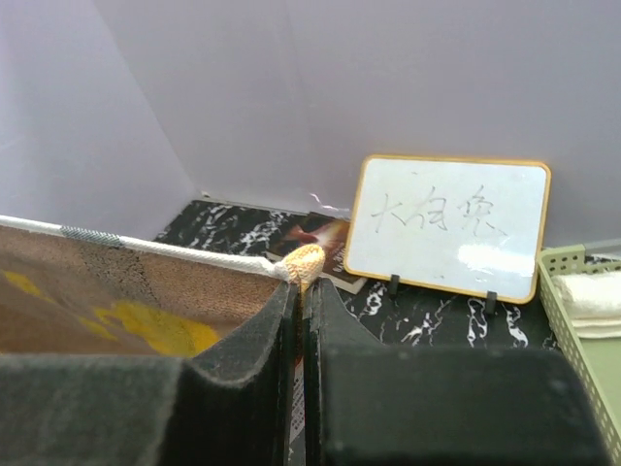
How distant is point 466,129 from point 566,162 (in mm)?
150

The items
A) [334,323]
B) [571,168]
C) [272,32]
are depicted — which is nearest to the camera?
[334,323]

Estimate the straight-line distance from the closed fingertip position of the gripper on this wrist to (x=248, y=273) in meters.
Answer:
0.02

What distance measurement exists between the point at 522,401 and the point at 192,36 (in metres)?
0.87

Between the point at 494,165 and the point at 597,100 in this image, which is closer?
the point at 597,100

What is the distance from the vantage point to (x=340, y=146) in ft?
2.55

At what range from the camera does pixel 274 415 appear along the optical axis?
7.6 cm

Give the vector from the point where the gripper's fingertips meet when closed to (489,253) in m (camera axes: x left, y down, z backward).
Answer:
(-0.269, 0.012, -0.466)

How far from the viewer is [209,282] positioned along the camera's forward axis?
0.16 meters

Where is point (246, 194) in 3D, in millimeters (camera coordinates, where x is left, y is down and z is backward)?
(148, -90, -998)

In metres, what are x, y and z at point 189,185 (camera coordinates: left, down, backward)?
(0.307, -0.120, -1.086)

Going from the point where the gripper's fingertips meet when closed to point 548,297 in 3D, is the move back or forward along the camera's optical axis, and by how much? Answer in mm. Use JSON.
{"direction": "forward", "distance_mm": 405}

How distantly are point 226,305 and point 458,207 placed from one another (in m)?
0.56

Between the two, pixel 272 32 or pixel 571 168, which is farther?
pixel 272 32

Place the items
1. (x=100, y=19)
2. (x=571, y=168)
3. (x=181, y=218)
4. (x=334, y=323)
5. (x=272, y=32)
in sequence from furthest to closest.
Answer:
(x=181, y=218) > (x=100, y=19) > (x=272, y=32) > (x=571, y=168) > (x=334, y=323)

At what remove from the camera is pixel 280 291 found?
0.416 ft

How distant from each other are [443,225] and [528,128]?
184 millimetres

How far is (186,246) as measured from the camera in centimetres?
93.4

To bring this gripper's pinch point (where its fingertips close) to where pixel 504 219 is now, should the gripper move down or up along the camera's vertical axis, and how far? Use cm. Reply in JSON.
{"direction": "up", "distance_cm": 3.8}

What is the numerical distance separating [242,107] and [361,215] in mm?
328

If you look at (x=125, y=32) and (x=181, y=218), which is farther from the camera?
(x=181, y=218)

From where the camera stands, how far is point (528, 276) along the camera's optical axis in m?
0.58

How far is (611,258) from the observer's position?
55.7cm

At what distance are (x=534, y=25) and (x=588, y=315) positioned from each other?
1.215 ft

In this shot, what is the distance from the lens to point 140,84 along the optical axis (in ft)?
3.04

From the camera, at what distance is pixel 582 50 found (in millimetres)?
497

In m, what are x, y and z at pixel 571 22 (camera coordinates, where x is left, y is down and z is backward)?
(-0.310, -0.249, -0.484)
